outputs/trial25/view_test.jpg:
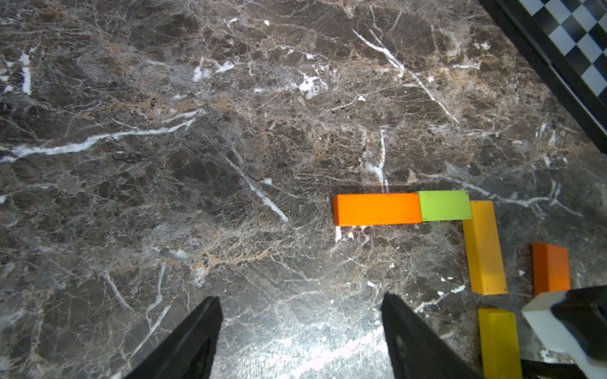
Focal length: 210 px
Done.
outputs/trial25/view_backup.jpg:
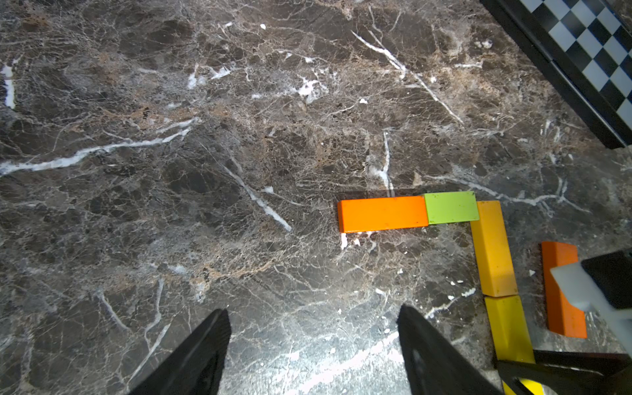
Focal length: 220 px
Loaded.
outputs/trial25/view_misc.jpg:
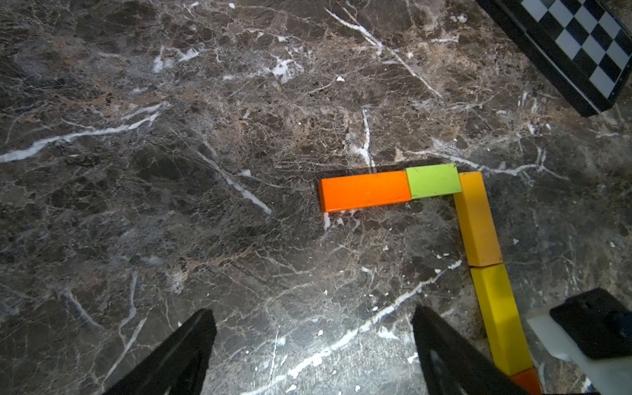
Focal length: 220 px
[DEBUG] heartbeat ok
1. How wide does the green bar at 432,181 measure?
Approx. 2.9 cm.
